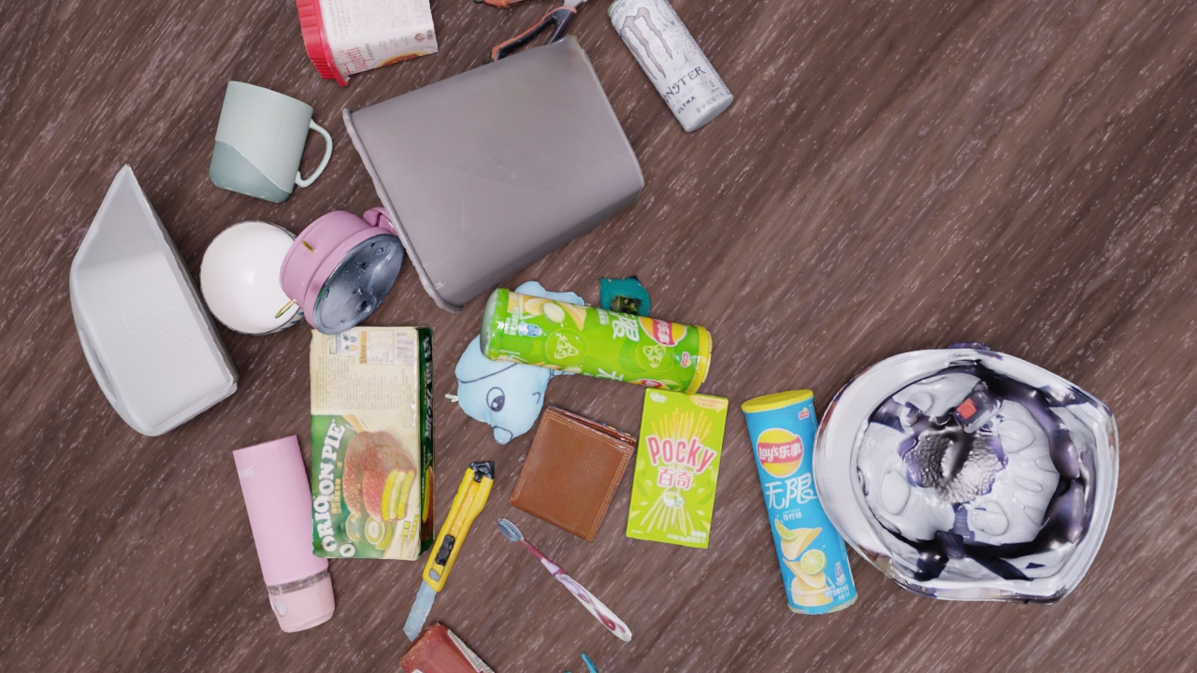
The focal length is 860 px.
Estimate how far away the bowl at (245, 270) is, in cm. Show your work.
Edge pixels: (251, 220), (251, 335)
Real size parallel to the image plane ≈ 12.0 cm
Size in pixels = 335 - 220 = 115 px
Distance from the camera = focal length × real size / size in pixels = 860 × 12.0 / 115 = 89.7 cm
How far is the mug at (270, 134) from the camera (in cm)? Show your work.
Edge pixels: (216, 131), (330, 159)
Real size parallel to the image plane ≈ 12.2 cm
Size in pixels = √((330 - 216)² + (159 - 131)²) = 117 px
Distance from the camera = focal length × real size / size in pixels = 860 × 12.2 / 117 = 89.7 cm
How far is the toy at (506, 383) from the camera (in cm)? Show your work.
Edge pixels: (568, 291), (498, 443)
Real size parallel to the image plane ≈ 17.3 cm
Size in pixels = √((568 - 498)² + (443 - 291)²) = 167 px
Distance from the camera = focal length × real size / size in pixels = 860 × 17.3 / 167 = 89.1 cm
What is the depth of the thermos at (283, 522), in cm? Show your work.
Edge pixels: (263, 443), (309, 629)
Real size parallel to the image plane ≈ 20.3 cm
Size in pixels = √((309 - 263)² + (629 - 443)²) = 192 px
Distance from the camera = focal length × real size / size in pixels = 860 × 20.3 / 192 = 90.9 cm
